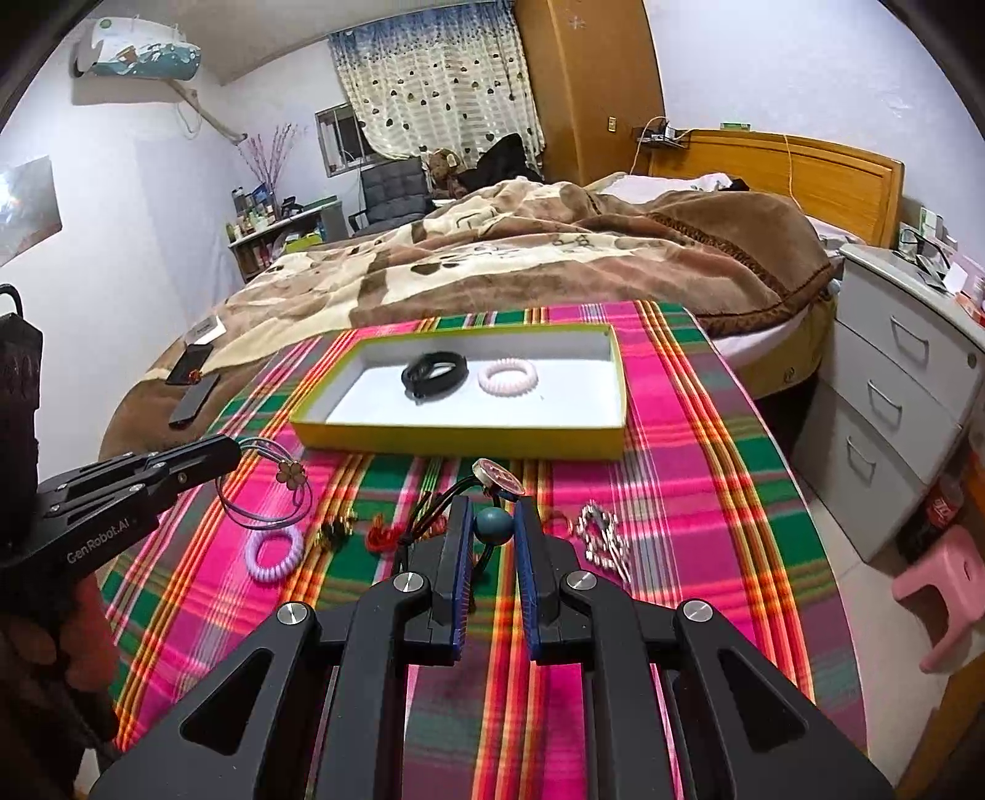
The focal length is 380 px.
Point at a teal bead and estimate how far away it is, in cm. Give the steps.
Position in the image: (494, 526)
Edge pixels: (494, 506), (494, 545)
Apparent size = 545 - 506 = 39 px
Actual size ≈ 1.3 cm
Distance from the camera = focal length * actual size / apparent size = 380 * 1.3 / 39 = 12.7 cm
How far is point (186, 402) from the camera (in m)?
0.582
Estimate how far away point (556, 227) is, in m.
1.041
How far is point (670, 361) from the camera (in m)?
0.341
